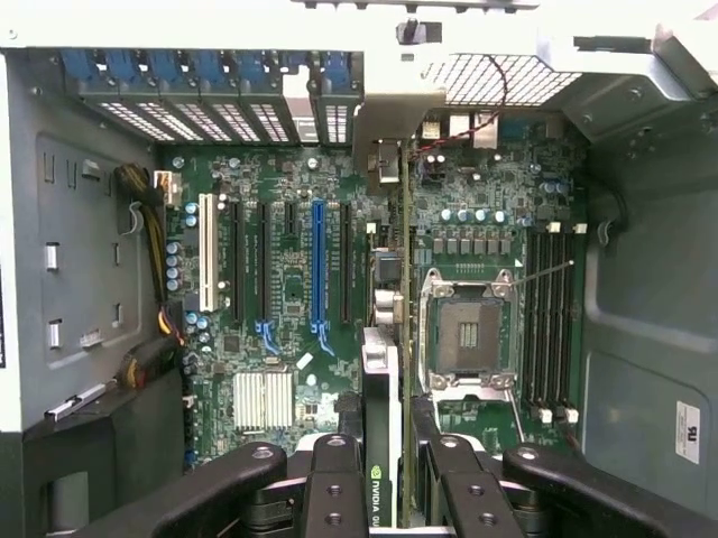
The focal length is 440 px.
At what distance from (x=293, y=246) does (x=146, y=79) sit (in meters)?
0.150

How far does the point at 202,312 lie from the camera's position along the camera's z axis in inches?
13.02

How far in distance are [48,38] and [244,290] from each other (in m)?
0.193

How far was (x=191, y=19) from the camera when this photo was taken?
0.594ft

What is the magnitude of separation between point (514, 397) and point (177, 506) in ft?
1.024

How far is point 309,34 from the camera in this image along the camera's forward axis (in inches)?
7.18

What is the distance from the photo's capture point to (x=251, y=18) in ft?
0.595

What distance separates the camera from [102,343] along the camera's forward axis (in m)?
0.260

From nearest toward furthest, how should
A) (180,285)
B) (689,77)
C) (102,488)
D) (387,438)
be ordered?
1. (387,438)
2. (689,77)
3. (102,488)
4. (180,285)

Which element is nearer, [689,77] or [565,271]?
[689,77]

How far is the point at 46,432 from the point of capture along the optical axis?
201mm

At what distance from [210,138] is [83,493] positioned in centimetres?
22.7

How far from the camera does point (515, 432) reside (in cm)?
35.0

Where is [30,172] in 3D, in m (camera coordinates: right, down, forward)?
(-0.148, -0.047, 0.198)

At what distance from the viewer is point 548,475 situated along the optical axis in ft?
0.302

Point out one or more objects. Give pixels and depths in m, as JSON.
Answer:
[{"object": "gpu", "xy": [381, 425], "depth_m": 0.131}, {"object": "open silver processor socket", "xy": [467, 335], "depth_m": 0.341}]

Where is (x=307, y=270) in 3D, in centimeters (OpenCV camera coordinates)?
(-3.8, -0.3, 33.6)

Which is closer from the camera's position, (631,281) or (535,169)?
(631,281)
